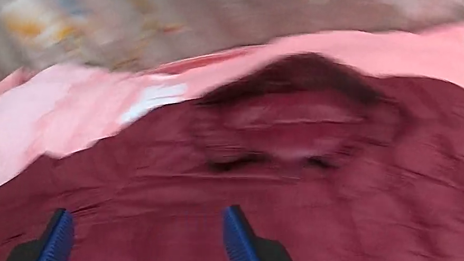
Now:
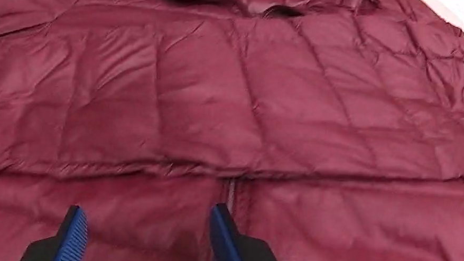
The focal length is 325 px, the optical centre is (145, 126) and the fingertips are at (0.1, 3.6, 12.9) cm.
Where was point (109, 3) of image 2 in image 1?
[162, 175]
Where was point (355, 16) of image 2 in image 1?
[384, 151]
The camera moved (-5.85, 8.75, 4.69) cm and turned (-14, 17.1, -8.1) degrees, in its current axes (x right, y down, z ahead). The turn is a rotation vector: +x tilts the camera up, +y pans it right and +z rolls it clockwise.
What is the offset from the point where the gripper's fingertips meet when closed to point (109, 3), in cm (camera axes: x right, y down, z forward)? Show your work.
Same point in image 1: (162, 175)
Lens distortion: too large to triangulate
Depth ≈ 32.4 cm
Right of the camera ≈ -3.8 cm
Down from the camera ≈ -12.9 cm
From the fingertips = (right, down, depth) - fingertips = (-3.8, -12.9, 32.4) - (0.1, 3.6, 12.9) = (-3.9, -16.5, 19.5) cm
Between the fingers? no
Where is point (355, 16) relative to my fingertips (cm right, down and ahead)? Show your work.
Same point in image 1: (384, 151)
Lens distortion: large, but it has little effect on this depth
With the camera's turn undone = (384, 151) rotated by (14, -17.1, 8.1) degrees = (259, 95)
Parallax in x = 259 - 355 = -96 px
Pixels from centre = 259 - 145 = 114 px
Depth = (focal length · move right - pixels from centre · move ahead) / parallax = (325 · (-5.85) - 114 · 4.69) / (-96) = (-1901.25 - 534.66) / (-96) = -2435.91 / (-96) = 25.4 cm
Right of the camera ≈ 20.3 cm
Down from the camera ≈ -10.6 cm
From the fingertips = (right, down, depth) - fingertips = (20.3, -10.6, 25.4) - (0.1, 3.6, 12.9) = (20.2, -14.2, 12.5) cm
Between the fingers? no
